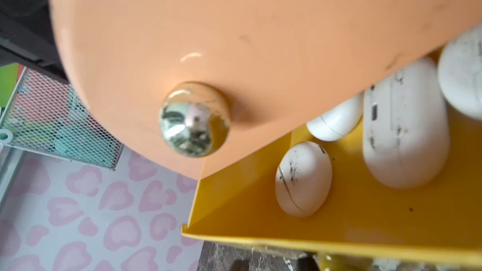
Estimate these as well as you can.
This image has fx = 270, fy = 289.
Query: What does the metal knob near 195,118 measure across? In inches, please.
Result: 0.8 inches.
